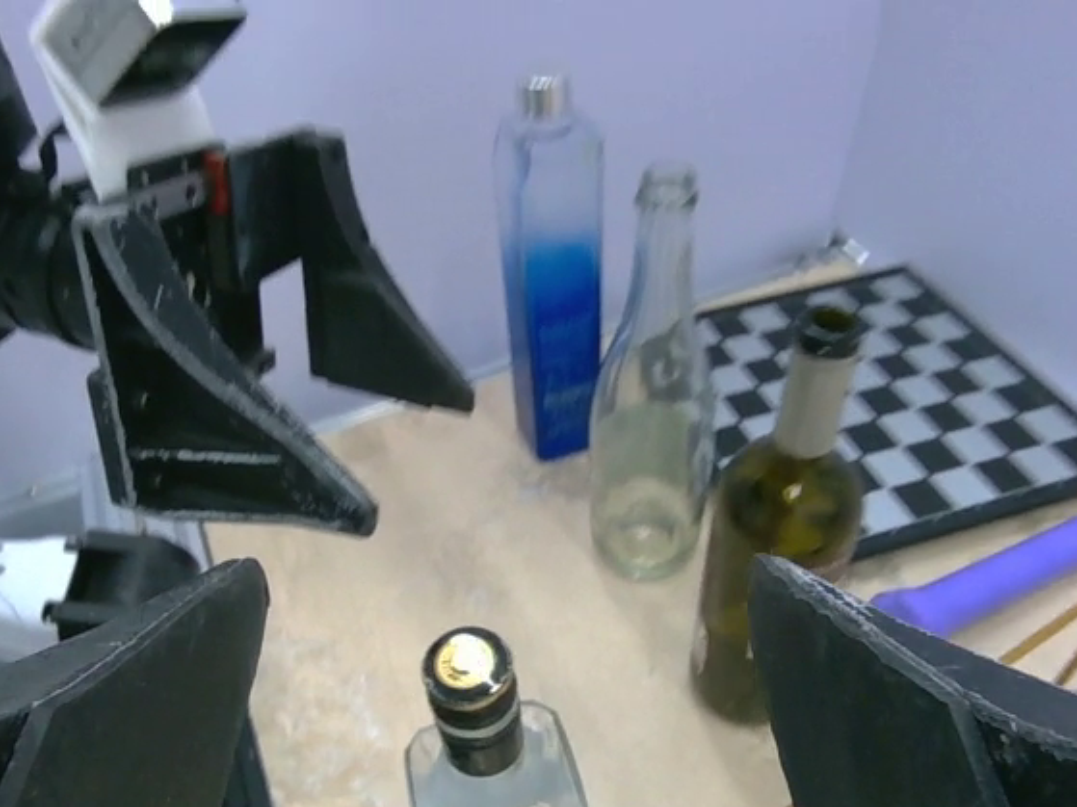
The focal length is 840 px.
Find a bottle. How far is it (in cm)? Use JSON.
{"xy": [496, 790], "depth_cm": 29.2}
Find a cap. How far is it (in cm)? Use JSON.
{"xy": [831, 328], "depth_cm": 34.9}
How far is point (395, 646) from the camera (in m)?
0.60
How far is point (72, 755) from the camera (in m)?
0.09
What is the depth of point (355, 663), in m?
0.59
